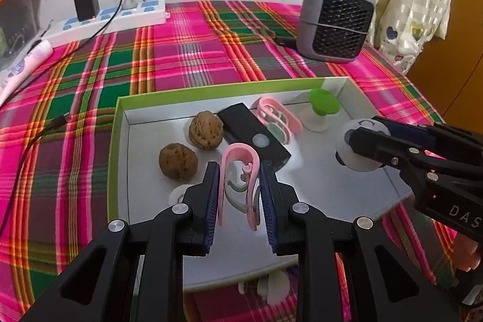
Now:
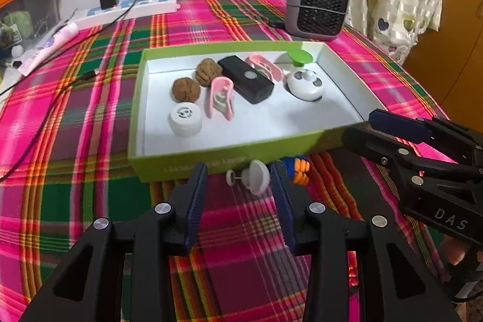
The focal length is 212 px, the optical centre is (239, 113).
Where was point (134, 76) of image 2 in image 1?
[110, 130]
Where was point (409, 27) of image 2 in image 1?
[417, 35]
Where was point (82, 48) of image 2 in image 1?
[55, 74]
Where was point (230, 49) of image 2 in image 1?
[234, 91]
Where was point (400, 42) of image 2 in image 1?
[407, 51]
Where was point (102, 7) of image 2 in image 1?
[79, 18]
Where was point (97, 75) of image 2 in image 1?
[67, 121]
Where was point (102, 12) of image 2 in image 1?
[79, 25]
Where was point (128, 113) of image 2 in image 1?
[105, 190]
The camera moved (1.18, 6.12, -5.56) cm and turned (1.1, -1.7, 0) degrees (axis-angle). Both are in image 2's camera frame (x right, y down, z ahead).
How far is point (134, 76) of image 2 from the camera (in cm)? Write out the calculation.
Same point in image 1: (110, 130)
Lens distortion: too large to triangulate
Depth by eye ≈ 23.0 cm
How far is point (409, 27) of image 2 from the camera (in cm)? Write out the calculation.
Same point in image 1: (417, 35)
Lens distortion: too large to triangulate
Depth by eye ≈ 58.8 cm
